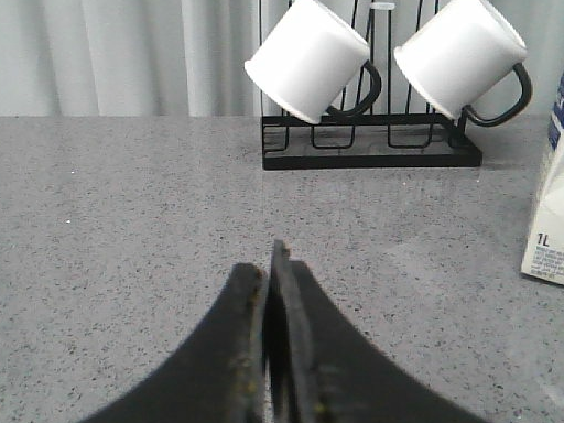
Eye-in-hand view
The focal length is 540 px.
what is distance of the spot at (25, 347) to the camera
Answer: Somewhere near 13.2 inches.
Please tell me the depth of the spot at (271, 15) as seen from the camera.
Answer: That's 24.7 inches.
Does the spot at (22, 84) appear closer to the camera than the spot at (225, 185) in this picture? Yes or no?
Answer: No
Is it more than 40 inches from the camera to the spot at (83, 181)? Yes or no?
Answer: No
Check whether the spot at (294, 416) lies at a greater depth than the spot at (540, 19). Yes or no?
Answer: No
What's the length of the vector from the spot at (25, 347) to the spot at (22, 84)?
Answer: Best guess: 18.3 inches.
